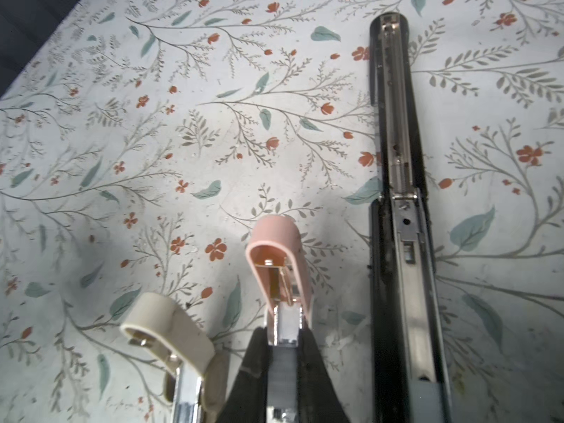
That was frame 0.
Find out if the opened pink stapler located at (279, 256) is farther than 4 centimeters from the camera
yes
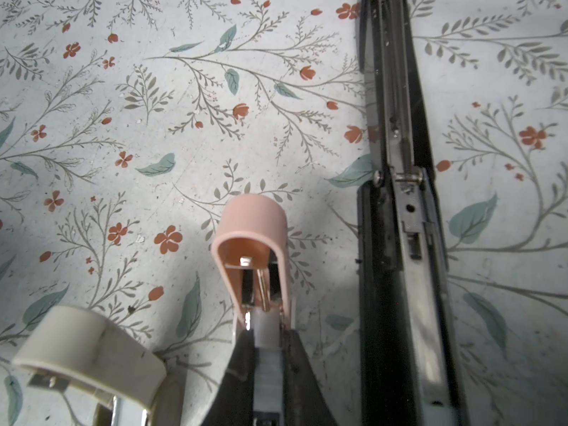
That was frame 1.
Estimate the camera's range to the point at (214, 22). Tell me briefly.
19.0 centimeters.
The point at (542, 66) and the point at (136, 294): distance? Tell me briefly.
I get 27.5 centimeters.
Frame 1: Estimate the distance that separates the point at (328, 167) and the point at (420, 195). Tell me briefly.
Around 5.4 centimeters, point to point.
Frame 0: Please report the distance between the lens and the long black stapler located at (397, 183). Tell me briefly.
The depth is 13.4 centimeters.
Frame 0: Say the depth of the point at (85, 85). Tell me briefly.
31.0 centimeters, roughly.
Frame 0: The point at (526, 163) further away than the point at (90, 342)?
no
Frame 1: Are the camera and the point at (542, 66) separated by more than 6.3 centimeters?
yes
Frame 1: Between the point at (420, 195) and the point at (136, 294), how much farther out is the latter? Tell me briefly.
Just about 2.5 centimeters.
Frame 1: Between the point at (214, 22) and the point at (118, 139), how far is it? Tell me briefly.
approx 11.8 centimeters
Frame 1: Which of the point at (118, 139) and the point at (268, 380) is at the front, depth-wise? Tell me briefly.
Should be the point at (268, 380).
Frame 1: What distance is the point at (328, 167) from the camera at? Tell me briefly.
14.7 centimeters or so.
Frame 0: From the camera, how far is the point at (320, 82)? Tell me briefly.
That's 20.9 centimeters.
